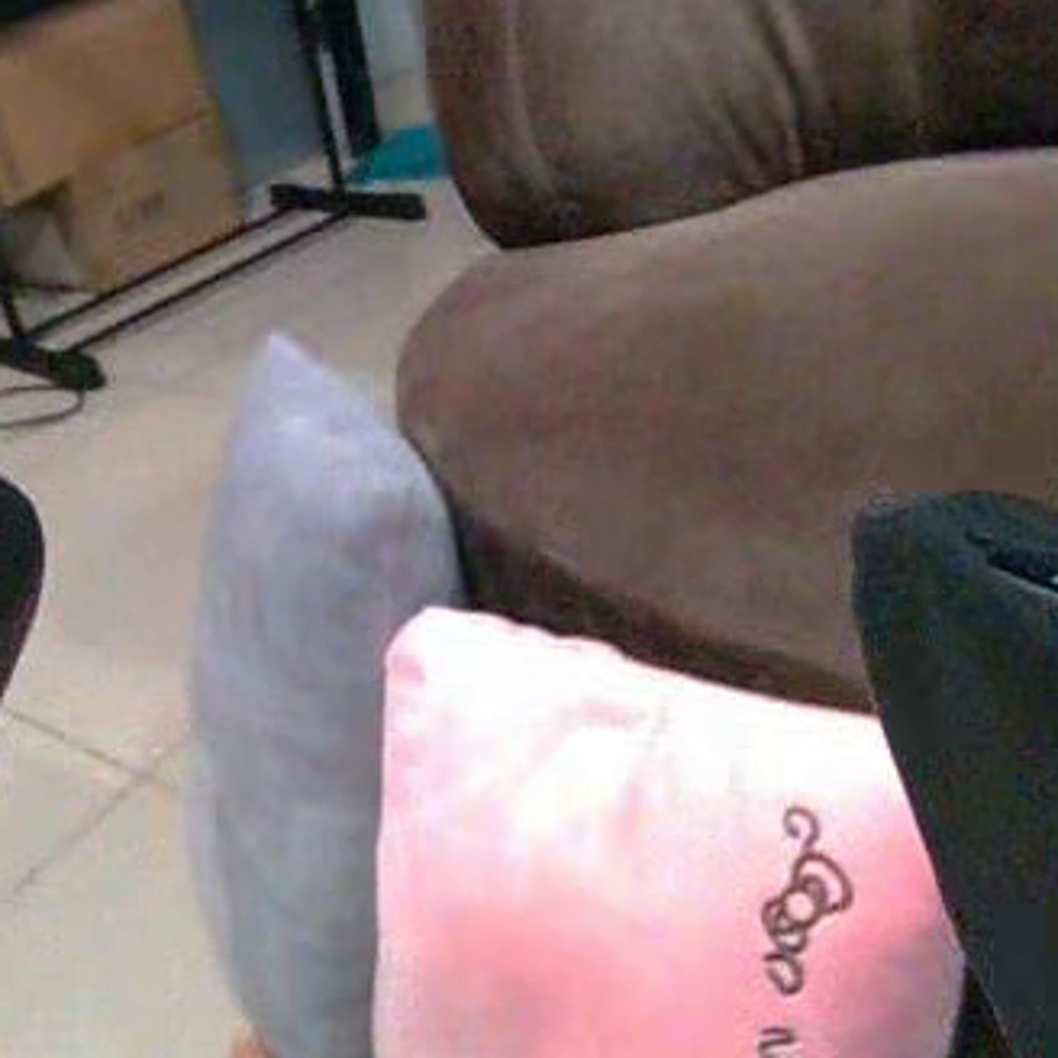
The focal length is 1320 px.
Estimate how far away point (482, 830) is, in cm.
53.0
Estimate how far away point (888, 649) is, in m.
0.098
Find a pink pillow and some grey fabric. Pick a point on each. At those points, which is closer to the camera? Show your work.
Pink pillow: at (669, 956), depth ≈ 46.4 cm
Grey fabric: at (333, 549), depth ≈ 61.3 cm
Depths: 46.4 < 61.3
Answer: pink pillow
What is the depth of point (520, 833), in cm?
51.6
